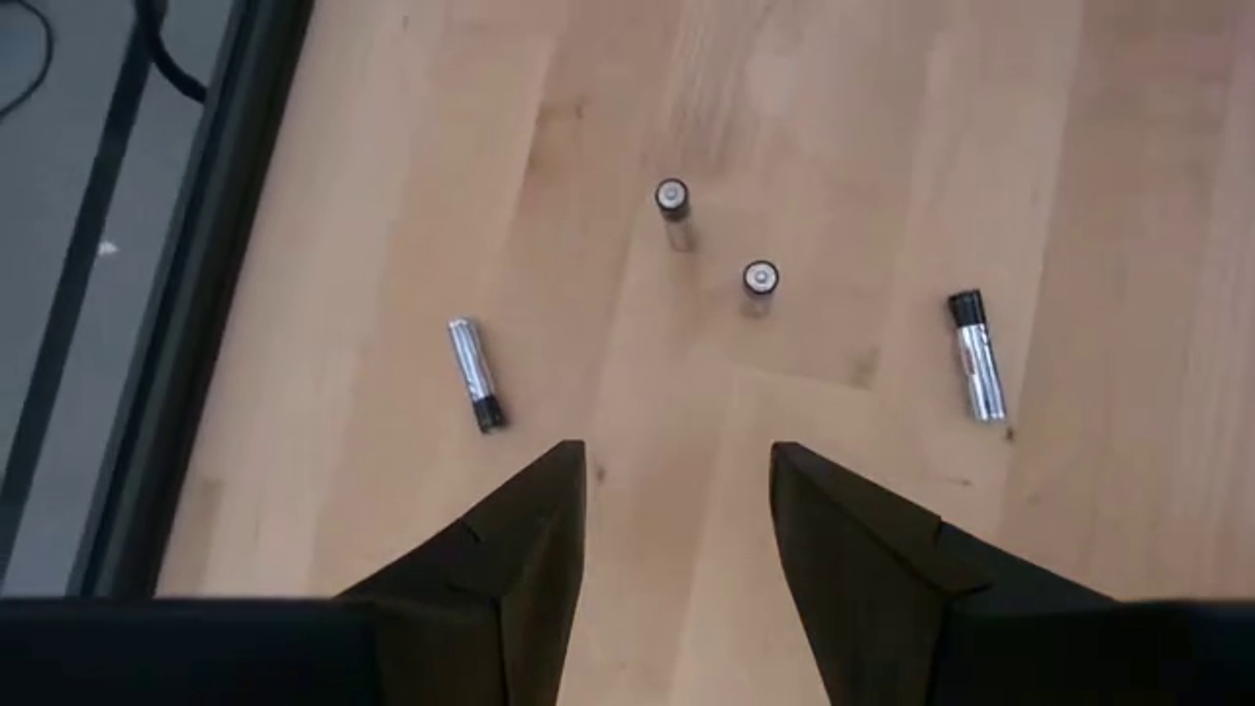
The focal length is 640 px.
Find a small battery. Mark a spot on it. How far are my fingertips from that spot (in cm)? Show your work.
Where the fingertips would meet: at (691, 470), depth ≈ 11.0 cm
Small battery: at (463, 334), depth ≈ 23.5 cm
Ahead = object depth - fingertip depth = 23.5 - 11.0 = 12.5 cm
Right of the fingertips ≈ -7.2 cm
Down from the fingertips ≈ -2.8 cm
Straight-line distance = sqrt(ahead^2 + right^2 + down^2) = sqrt(12.5^2 + (-7.2)^2 + (-2.8)^2) = 14.7 cm
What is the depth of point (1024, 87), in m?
0.220
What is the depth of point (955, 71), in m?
0.224
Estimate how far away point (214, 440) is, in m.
0.254
